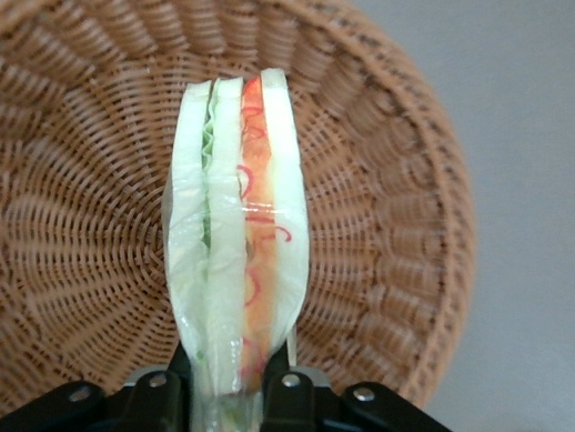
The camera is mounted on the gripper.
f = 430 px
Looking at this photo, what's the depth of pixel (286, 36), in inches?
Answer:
8.3 inches
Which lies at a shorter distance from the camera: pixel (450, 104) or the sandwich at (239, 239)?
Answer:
the sandwich at (239, 239)
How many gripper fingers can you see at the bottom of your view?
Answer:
There are two gripper fingers.
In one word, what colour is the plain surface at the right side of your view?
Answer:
Grey
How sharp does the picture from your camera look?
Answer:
Slightly soft and grainy
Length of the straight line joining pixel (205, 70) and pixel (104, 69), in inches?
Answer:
2.2 inches
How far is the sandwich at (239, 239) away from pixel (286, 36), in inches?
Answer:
4.7 inches
